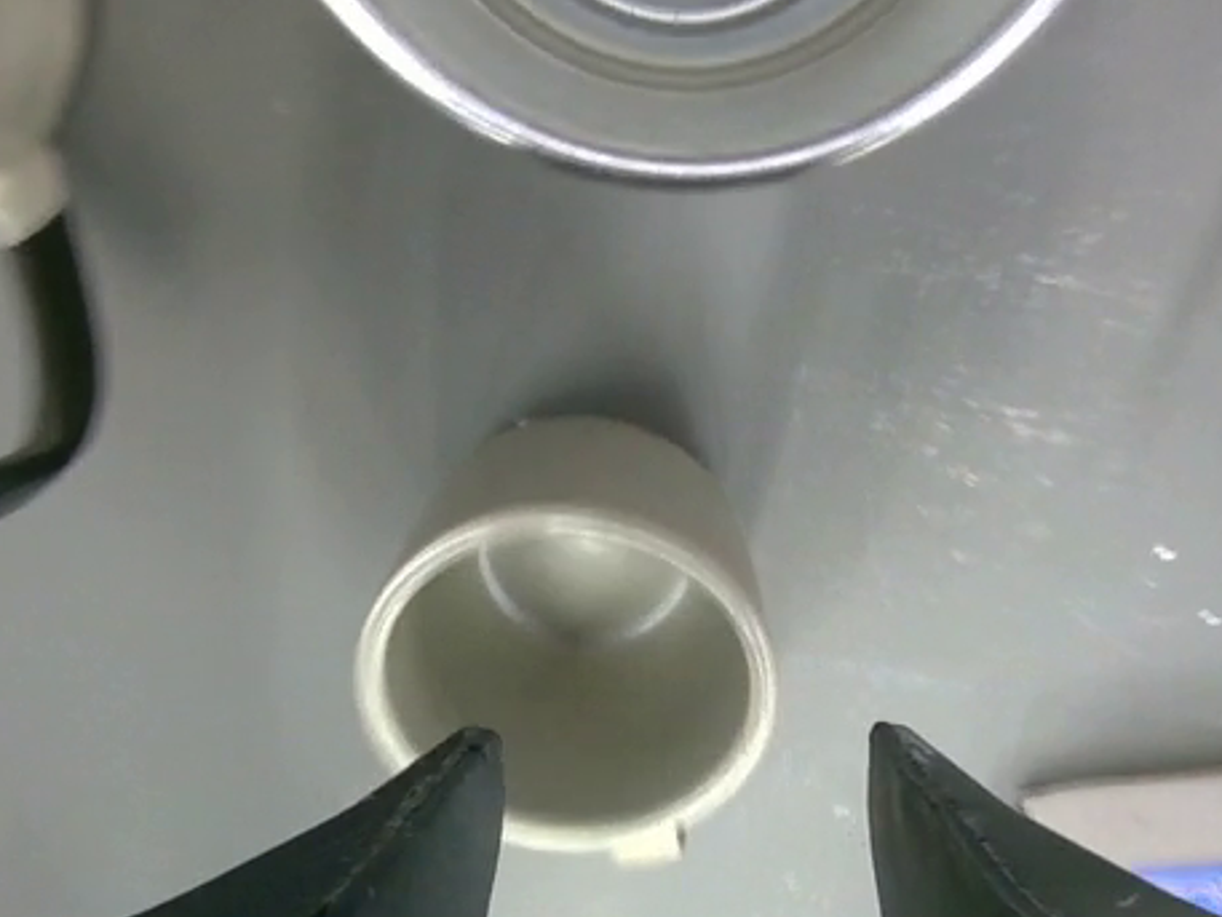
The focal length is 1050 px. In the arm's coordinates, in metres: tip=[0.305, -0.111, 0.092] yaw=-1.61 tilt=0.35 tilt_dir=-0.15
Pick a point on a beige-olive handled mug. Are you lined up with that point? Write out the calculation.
Beige-olive handled mug: at (568, 608)
Going straight down, the gripper lands at: (671, 535)
Offset right in the picture ≈ -0.022 m
Offset up in the picture ≈ -0.017 m
Picture right, in the arm's axes = (cos(yaw), sin(yaw)) = (cos(-1.61), sin(-1.61)) = (-0.039, -0.999)
Picture up, in the arm's axes = (-sin(yaw), cos(yaw)) = (0.999, -0.039)
Move = offset right × picture right + offset up × picture up = -0.022 × (-0.039, -0.999) + (-0.017) × (0.999, -0.039) = (-0.016, 0.023) m
New position = tip + move = (0.305, -0.111) + (-0.016, 0.023) = (0.289, -0.088) m
Distance to move = √((-0.016)² + 0.023²) = 0.028 m
Lined up (within 0.02 m)? 0.028 ≥ 0.02, so no
